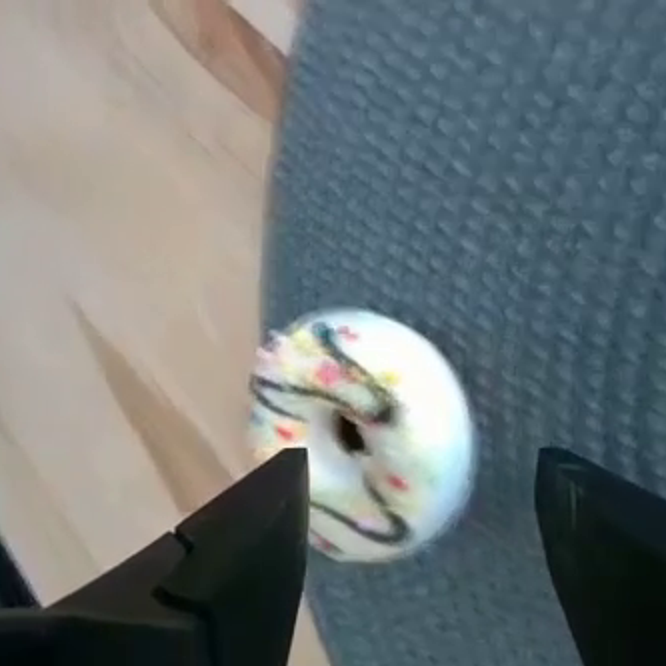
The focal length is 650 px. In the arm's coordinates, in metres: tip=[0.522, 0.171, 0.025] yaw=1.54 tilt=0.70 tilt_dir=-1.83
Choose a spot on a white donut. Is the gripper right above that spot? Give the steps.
White donut: at (355, 387)
Going straight down, the gripper lands at: (476, 449)
Error right in the image: about -0.022 m
Error up in the image: about 0.009 m
Image right, in the arm's axes = (cos(yaw), sin(yaw)) = (cos(1.54), sin(1.54)) = (0.031, 1.000)
Image up, in the arm's axes = (-sin(yaw), cos(yaw)) = (-1.000, 0.031)
Move = error right * image right + error up * image up = -0.022 * (0.031, 1.000) + 0.009 * (-1.000, 0.031) = (-0.010, -0.022) m
Goal = tip + move = (0.522, 0.171) + (-0.010, -0.022) = (0.512, 0.149) m
Length of the move = sqrt((-0.010)^2 + (-0.022)^2) = 0.024 m
Lined up (within 0.02 m)? 0.024 >= 0.02, so no
